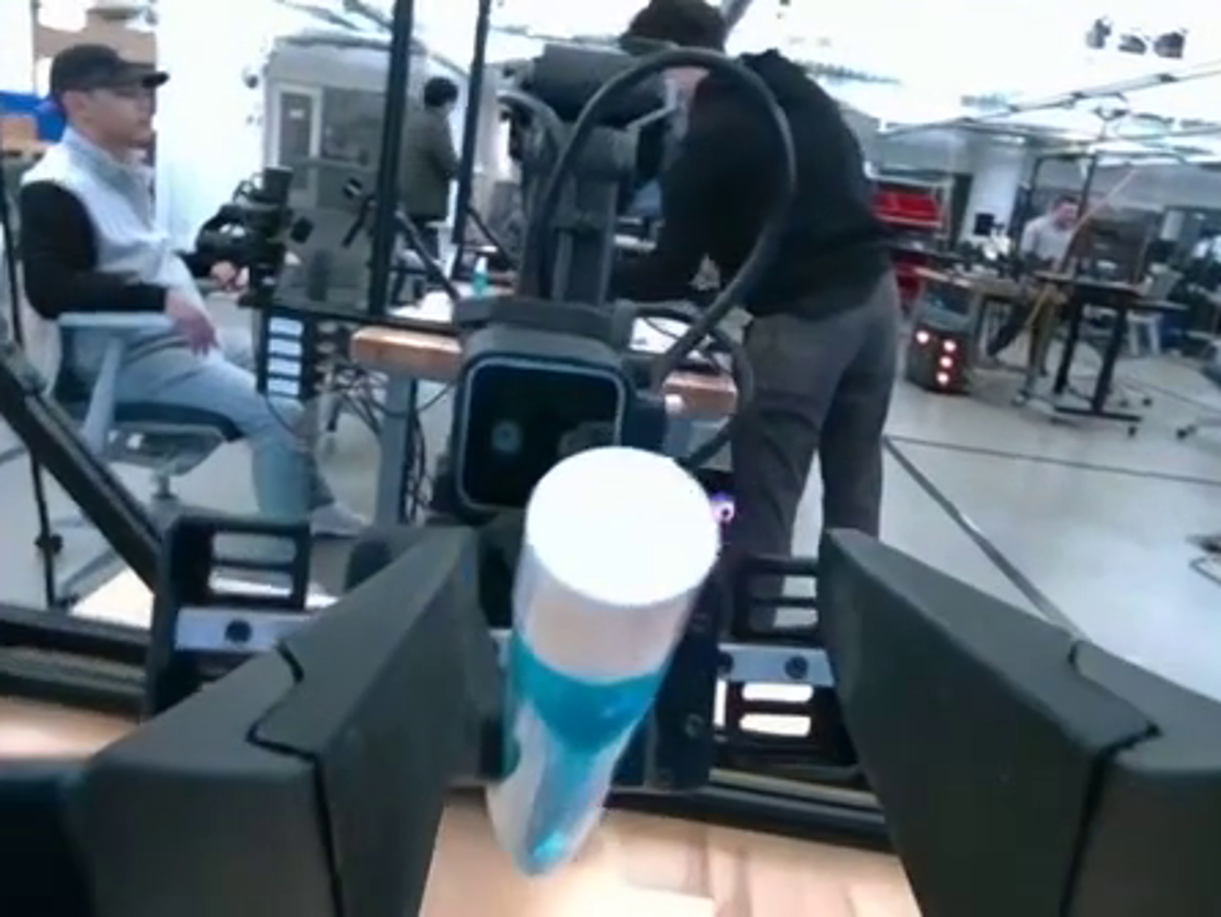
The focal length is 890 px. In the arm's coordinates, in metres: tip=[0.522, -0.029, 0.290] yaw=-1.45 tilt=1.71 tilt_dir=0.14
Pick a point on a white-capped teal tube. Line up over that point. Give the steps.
White-capped teal tube: at (617, 524)
Where the gripper would land: (659, 567)
Offset right in the image ≈ -0.006 m
Offset up in the image ≈ -0.001 m
Image right, in the arm's axes = (cos(yaw), sin(yaw)) = (cos(-1.45), sin(-1.45)) = (0.121, -0.993)
Image up, in the arm's axes = (-sin(yaw), cos(yaw)) = (0.993, 0.121)
Move = offset right × image right + offset up × image up = -0.006 × (0.121, -0.993) + (-0.001) × (0.993, 0.121) = (-0.002, 0.006) m
New position = tip + move = (0.522, -0.029) + (-0.002, 0.006) = (0.520, -0.023) m
Distance to move = √((-0.002)² + 0.006²) = 0.006 m
Lined up before moving (within 0.02 m)? 0.006 < 0.02, so yes
